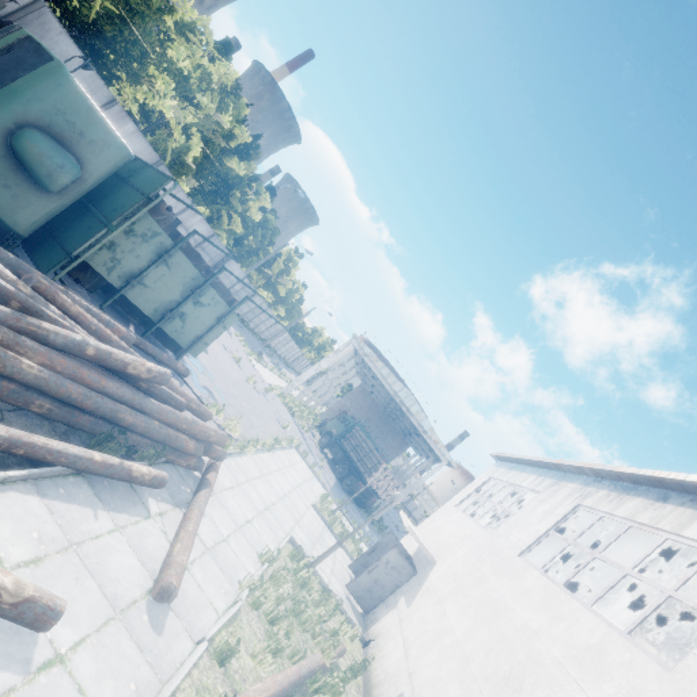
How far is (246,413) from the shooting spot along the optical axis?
19904 millimetres

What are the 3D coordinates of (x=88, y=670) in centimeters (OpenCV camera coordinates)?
(-261, 328, 440)

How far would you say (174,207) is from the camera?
60.2 ft

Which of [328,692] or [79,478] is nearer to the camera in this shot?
[79,478]

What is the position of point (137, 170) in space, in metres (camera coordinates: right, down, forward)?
(-4.83, -4.07, 10.76)

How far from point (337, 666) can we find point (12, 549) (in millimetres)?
7808

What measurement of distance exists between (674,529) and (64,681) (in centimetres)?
912

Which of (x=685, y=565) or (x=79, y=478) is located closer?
(x=79, y=478)

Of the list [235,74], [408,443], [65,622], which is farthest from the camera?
[408,443]

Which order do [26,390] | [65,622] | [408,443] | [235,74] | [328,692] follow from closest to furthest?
[65,622] < [26,390] < [328,692] < [235,74] < [408,443]

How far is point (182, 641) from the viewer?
585 cm

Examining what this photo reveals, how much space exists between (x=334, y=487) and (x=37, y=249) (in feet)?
74.9

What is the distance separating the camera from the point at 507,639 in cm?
777

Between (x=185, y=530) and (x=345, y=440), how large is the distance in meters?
28.1

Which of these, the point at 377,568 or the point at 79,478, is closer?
the point at 79,478

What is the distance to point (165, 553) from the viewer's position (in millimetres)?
6947

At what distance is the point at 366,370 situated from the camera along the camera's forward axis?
4454 centimetres

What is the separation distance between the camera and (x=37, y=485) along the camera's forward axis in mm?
5656

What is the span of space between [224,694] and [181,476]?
4.72m

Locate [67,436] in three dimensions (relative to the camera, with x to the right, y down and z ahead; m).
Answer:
(-4.29, 1.39, 6.94)

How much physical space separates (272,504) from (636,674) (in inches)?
416

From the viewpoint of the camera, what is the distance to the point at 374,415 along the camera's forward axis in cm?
5714

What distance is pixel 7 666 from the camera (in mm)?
3807
